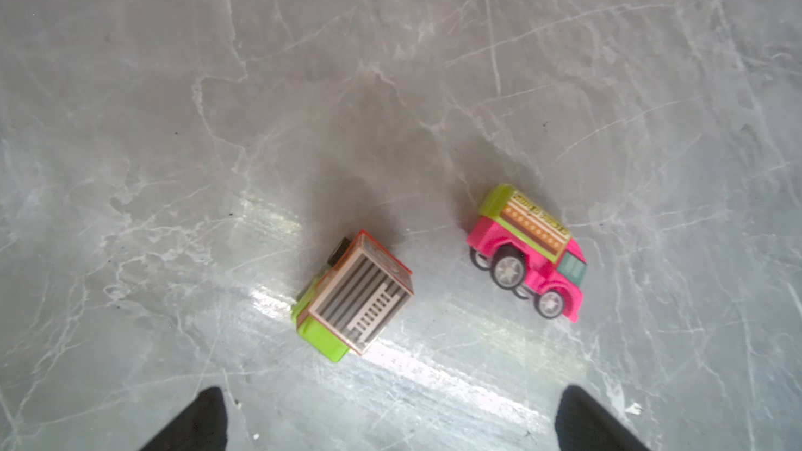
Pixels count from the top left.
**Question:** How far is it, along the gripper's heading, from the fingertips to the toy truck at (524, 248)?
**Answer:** 55 mm.

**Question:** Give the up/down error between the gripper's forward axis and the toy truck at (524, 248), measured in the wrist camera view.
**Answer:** 10 mm up.

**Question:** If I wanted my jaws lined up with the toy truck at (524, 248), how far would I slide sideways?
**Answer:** 51 mm to the right.

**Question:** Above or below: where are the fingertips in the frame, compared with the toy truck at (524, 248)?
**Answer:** Below.

